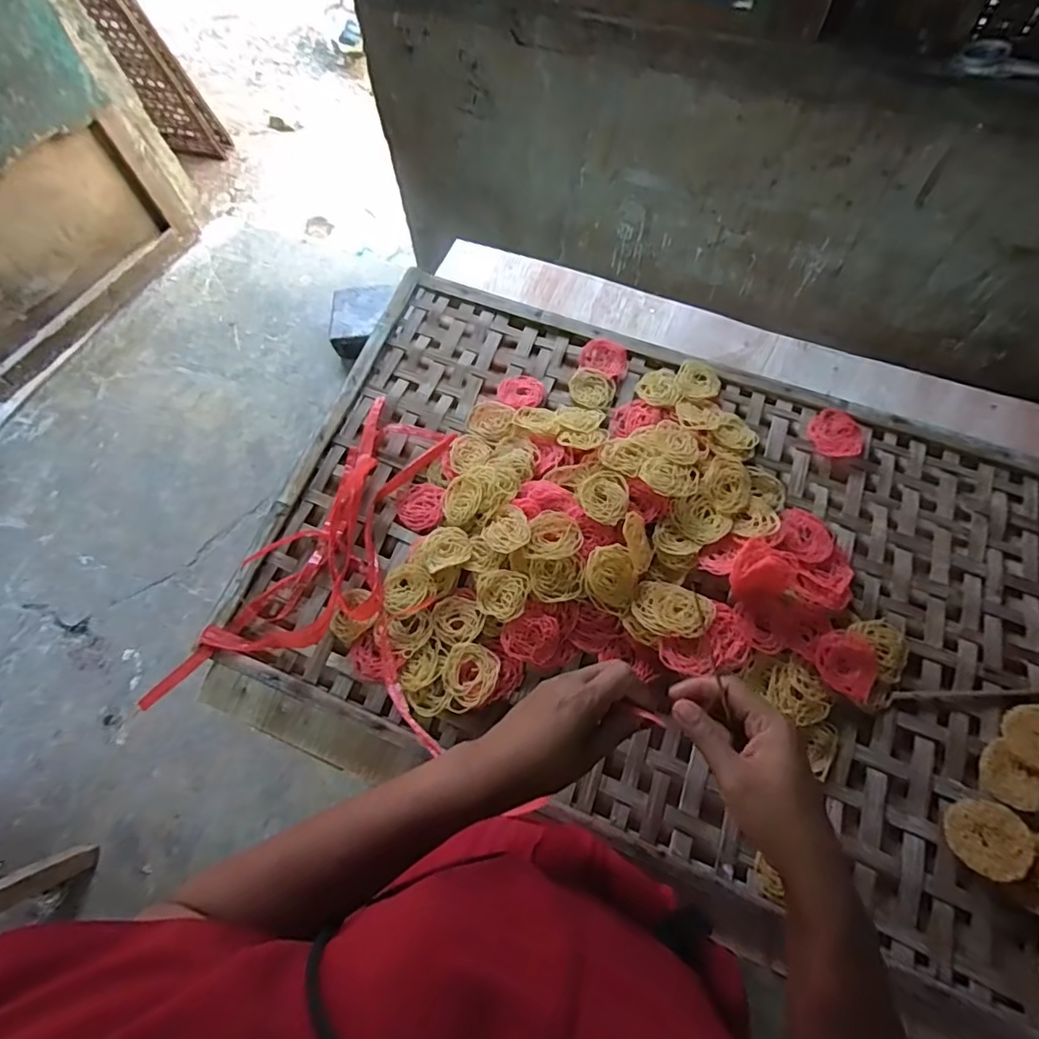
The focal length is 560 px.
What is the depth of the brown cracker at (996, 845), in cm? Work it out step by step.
Opposite edges: (944, 837), (1038, 837)
Actual span ≈ 9.6 cm
Span in pixels = 1038 - 944 = 94 px
Depth = focal length · actual span / span in pixels = 560 · 9.6 / 94 = 57.2 cm
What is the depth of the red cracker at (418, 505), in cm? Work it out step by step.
Opposite edges: (421, 483), (421, 534)
Actual span ≈ 6.8 cm
Span in pixels = 534 - 483 = 51 px
Depth = focal length · actual span / span in pixels = 560 · 6.8 / 51 = 74.7 cm
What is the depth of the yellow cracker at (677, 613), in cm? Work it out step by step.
Opposite edges: (629, 610), (714, 610)
Actual span ≈ 10.1 cm
Span in pixels = 714 - 629 = 85 px
Depth = focal length · actual span / span in pixels = 560 · 10.1 / 85 = 66.5 cm
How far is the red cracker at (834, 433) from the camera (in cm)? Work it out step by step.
Opposite edges: (805, 433), (863, 433)
Actual span ≈ 7.9 cm
Span in pixels = 863 - 805 = 58 px
Depth = focal length · actual span / span in pixels = 560 · 7.9 / 58 = 76.3 cm
